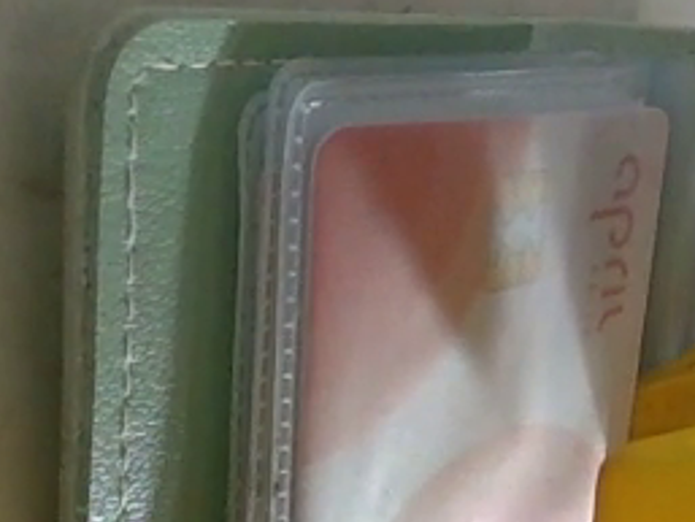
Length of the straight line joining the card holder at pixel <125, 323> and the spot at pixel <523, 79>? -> 4.3 centimetres
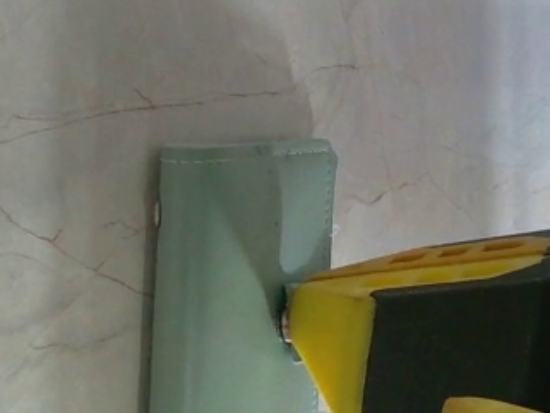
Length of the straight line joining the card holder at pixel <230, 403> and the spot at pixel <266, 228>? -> 4.5 centimetres
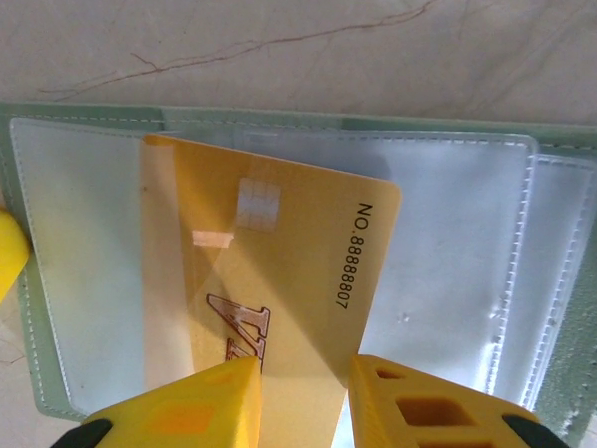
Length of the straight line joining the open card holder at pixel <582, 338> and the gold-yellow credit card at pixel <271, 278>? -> 6.5 centimetres
